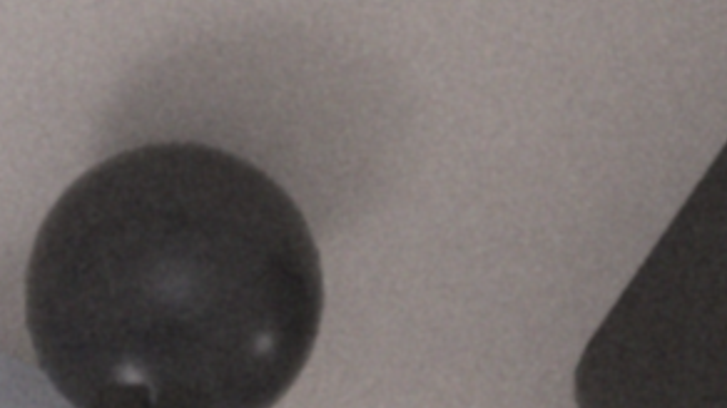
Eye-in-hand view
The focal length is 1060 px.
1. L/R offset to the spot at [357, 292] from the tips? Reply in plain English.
The horizontal offset in the image from the tool tip to the spot at [357, 292] is 37 mm to the right.
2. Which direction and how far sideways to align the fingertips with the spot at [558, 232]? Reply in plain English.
Lining my fingers up with the spot at [558, 232] takes a sideways move of 79 mm to the right.
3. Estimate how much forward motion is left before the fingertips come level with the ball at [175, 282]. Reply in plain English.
To be level with the ball at [175, 282], the gripper must still advance 38 mm.
